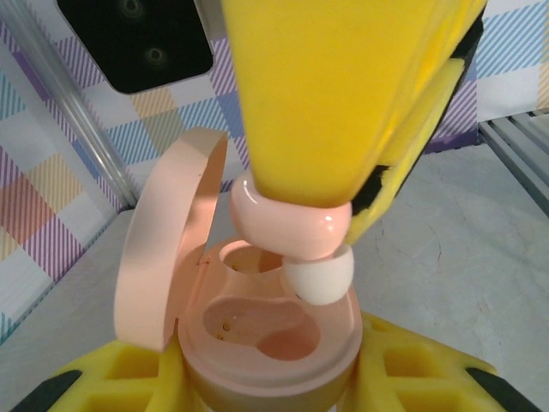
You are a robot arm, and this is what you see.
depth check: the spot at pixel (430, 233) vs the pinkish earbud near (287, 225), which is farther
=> The spot at pixel (430, 233).
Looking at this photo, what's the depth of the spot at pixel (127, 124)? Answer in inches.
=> Approximately 27.6 inches.
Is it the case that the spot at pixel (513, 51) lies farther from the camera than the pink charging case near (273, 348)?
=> Yes.
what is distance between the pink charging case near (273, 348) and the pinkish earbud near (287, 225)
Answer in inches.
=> Approximately 1.1 inches.
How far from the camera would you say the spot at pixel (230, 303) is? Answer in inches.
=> Approximately 2.8 inches.
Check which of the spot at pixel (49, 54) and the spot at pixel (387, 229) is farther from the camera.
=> The spot at pixel (49, 54).
